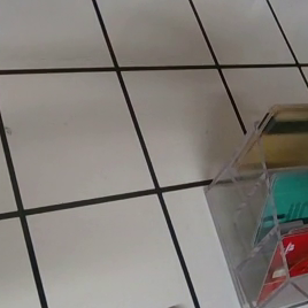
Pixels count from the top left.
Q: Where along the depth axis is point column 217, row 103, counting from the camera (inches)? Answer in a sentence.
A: The picture puts point column 217, row 103 at a depth of 15.2 inches.
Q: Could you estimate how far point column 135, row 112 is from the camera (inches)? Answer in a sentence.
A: Seen from the camera, point column 135, row 112 lies at a depth of 13.4 inches.
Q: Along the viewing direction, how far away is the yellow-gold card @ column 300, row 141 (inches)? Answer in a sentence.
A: The picture puts the yellow-gold card @ column 300, row 141 at a depth of 12.6 inches.
